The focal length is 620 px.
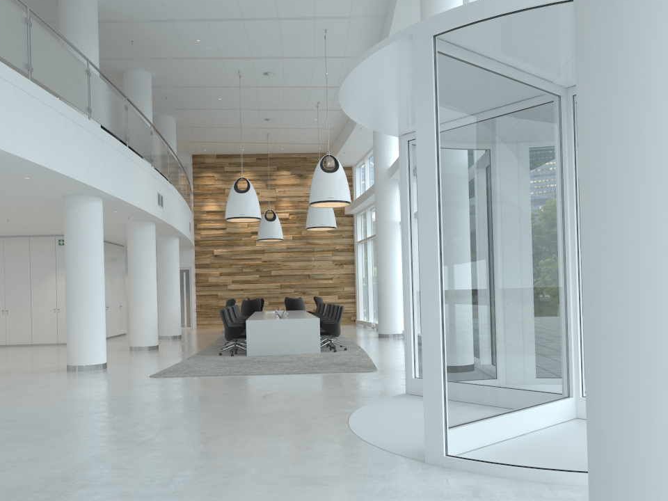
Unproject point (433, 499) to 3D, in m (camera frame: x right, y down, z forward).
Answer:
(0.59, 1.48, 3.60)

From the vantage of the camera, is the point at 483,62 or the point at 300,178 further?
the point at 300,178

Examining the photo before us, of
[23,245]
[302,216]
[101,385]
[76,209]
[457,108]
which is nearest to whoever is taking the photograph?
[457,108]

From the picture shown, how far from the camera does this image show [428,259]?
4.42m

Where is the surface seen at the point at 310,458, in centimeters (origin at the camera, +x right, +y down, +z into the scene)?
(-18, 157, 457)

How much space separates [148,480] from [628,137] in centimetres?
361

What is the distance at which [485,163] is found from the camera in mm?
4187

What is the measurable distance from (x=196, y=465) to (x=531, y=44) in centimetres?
373

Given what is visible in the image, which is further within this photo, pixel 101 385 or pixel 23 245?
pixel 23 245

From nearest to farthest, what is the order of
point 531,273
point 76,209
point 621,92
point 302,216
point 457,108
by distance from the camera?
point 621,92 → point 531,273 → point 457,108 → point 76,209 → point 302,216

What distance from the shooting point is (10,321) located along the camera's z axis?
1712 centimetres

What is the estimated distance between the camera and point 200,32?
1303 cm

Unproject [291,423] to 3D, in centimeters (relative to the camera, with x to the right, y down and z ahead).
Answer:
(-41, 167, 587)

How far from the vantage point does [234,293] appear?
2365 centimetres

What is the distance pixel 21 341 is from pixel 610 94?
1802cm

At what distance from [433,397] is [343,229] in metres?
19.8

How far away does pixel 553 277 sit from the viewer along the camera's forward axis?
3.93 m

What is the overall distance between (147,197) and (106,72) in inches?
151

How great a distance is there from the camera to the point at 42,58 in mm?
8802

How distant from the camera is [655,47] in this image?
6.93 ft

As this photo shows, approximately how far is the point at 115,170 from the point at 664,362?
10.7m

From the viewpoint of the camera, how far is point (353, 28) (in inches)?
515

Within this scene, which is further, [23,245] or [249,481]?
[23,245]
